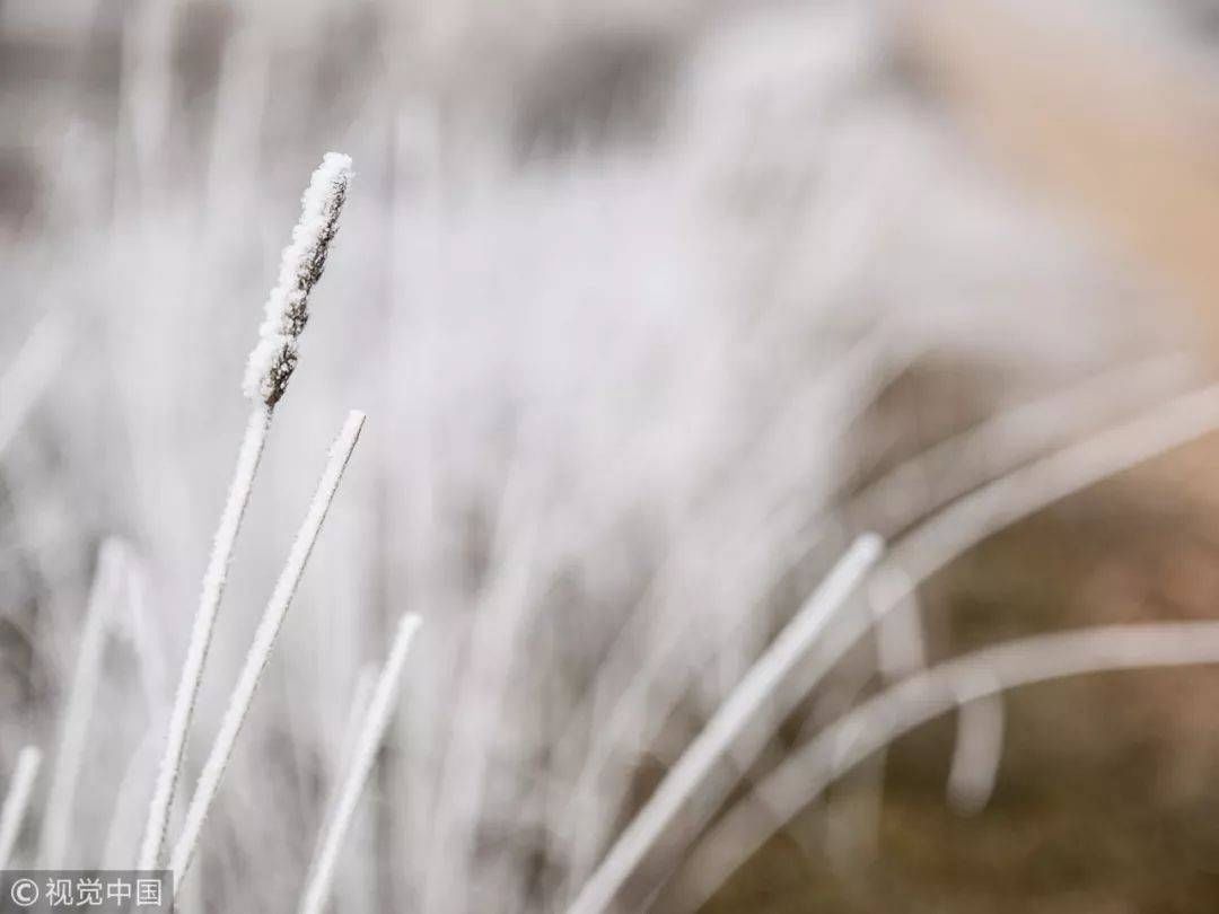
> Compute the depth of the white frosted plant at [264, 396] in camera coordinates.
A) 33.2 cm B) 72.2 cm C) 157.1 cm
A
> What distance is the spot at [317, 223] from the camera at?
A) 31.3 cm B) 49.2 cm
A
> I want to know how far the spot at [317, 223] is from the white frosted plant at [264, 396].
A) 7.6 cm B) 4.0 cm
B
